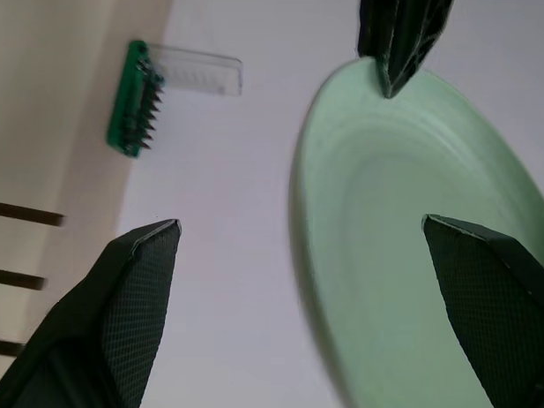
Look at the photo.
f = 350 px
<question>How far is the spot at (229,247) from me, looking through this camera?</question>
<answer>583 mm</answer>
<question>So how far away from us is the spot at (209,89) in this picture?</question>
<answer>603 mm</answer>
<question>Of the spot at (227,80) and the spot at (458,268), which sits deeper in the scene?</question>
<answer>The spot at (227,80)</answer>
